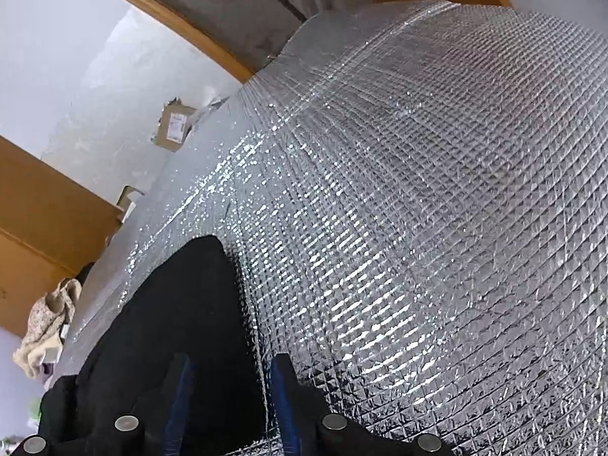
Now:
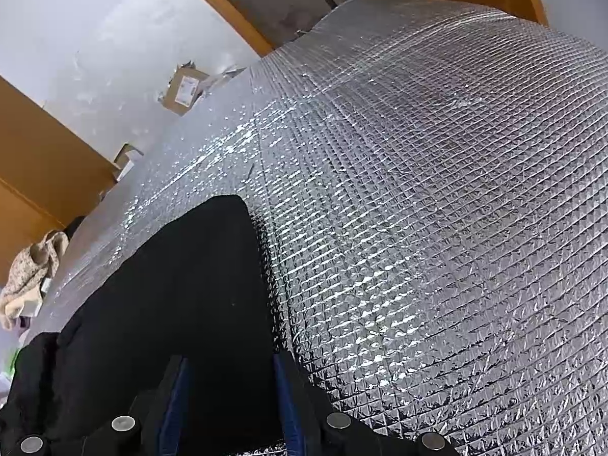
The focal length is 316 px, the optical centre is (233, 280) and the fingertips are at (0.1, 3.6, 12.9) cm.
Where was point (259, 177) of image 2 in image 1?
[233, 215]
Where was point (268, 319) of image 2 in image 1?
[243, 343]
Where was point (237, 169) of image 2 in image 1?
[216, 209]
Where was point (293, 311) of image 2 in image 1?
[261, 334]
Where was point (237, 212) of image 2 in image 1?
[215, 249]
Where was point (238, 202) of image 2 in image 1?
[215, 241]
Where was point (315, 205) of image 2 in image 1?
[277, 236]
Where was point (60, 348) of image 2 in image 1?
[80, 387]
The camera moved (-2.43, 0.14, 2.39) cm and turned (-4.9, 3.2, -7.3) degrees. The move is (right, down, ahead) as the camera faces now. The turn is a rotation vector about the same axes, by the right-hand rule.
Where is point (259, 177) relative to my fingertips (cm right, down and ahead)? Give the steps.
In image 1: (233, 215)
Lens distortion: small
With the camera's turn undone = (233, 215) rotated by (4.9, -3.2, 7.3) degrees = (225, 186)
Disparity in x = 225 - 259 = -34 px
Pixels from centre = 225 - 233 = -8 px
Depth = (focal length * move right - pixels from centre * move ahead) / disparity = (316 * (-2.43) - (-8) * 2.39) / (-34) = (-767.88 - (-19.12)) / (-34) = -748.76 / (-34) = 22.0 cm
Right of the camera ≈ 1.8 cm
Down from the camera ≈ -7.5 cm
From the fingertips = (right, down, depth) - fingertips = (1.8, -7.5, 22.0) - (0.1, 3.6, 12.9) = (1.7, -11.1, 9.1) cm
If I closed now, would that point be between the fingertips? no
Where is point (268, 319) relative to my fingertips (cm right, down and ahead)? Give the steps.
In image 1: (243, 343)
Lens distortion: small
With the camera's turn undone = (243, 343) rotated by (4.9, -3.2, 7.3) degrees = (219, 315)
Disparity in x = 219 - 268 = -49 px
Pixels from centre = 219 - 233 = -14 px
Depth = (focal length * move right - pixels from centre * move ahead) / disparity = (316 * (-2.43) - (-14) * 2.39) / (-49) = (-767.88 - (-33.46)) / (-49) = -734.42 / (-49) = 15.0 cm
Right of the camera = (x - centre x) * depth / focal length = (268 - 233) * 15.0 / 316 = 1.7 cm
Down from the camera = (y - centre y) * depth / focal length = (319 - 280) * 15.0 / 316 = 1.9 cm
From the fingertips = (right, down, depth) - fingertips = (1.7, 1.9, 15.0) - (0.1, 3.6, 12.9) = (1.6, -1.7, 2.1) cm
If I closed now, would that point be between the fingertips? no
